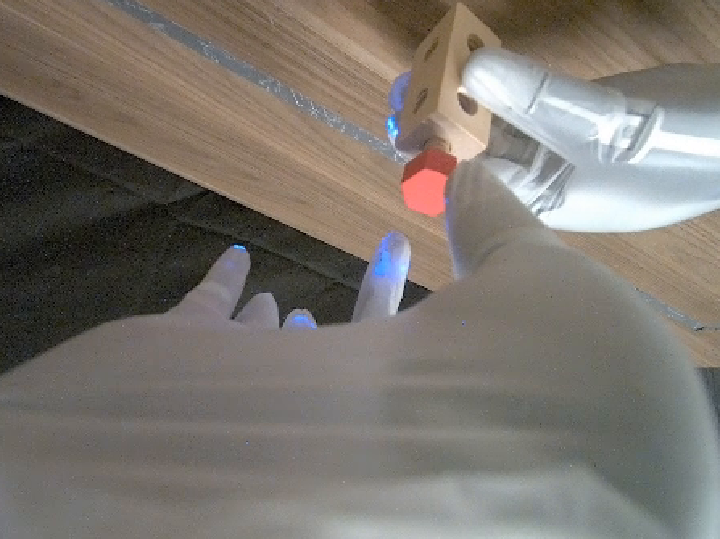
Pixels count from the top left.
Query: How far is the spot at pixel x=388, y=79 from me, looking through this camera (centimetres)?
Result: 33.2 cm
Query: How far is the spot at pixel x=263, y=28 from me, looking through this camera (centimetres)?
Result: 30.9 cm
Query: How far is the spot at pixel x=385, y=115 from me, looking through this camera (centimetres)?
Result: 36.6 cm
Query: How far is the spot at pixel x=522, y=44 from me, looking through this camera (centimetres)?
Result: 28.5 cm
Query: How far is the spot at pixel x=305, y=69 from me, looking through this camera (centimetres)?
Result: 33.8 cm
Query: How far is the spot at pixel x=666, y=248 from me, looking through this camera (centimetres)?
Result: 46.8 cm
